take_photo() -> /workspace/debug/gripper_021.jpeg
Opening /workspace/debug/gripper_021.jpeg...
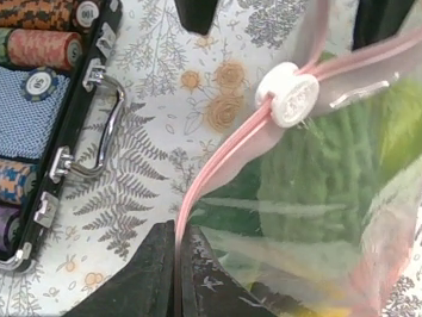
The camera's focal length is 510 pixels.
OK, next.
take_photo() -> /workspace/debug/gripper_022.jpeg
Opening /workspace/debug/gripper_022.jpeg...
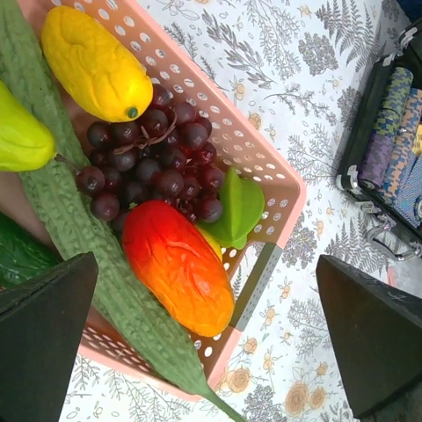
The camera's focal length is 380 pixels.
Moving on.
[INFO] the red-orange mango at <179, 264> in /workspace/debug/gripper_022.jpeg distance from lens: 24.6 cm
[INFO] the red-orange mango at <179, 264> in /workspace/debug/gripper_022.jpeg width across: 5.1 cm
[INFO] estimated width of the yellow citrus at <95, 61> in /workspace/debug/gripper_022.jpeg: 4.7 cm
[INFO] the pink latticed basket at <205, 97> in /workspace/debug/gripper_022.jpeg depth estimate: 29.4 cm
